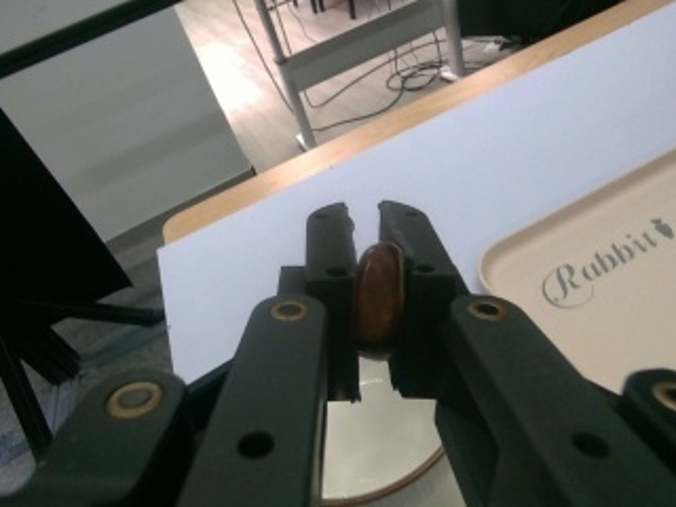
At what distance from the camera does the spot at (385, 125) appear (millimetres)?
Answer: approx. 570 millimetres
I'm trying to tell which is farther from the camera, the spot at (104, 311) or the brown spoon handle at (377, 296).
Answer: the spot at (104, 311)
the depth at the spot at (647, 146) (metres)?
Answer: approx. 0.37 metres
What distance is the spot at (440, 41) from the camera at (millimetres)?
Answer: approx. 2428 millimetres
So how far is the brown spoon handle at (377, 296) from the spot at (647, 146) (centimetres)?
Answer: approx. 38 centimetres
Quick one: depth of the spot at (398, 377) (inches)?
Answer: approx. 4 inches
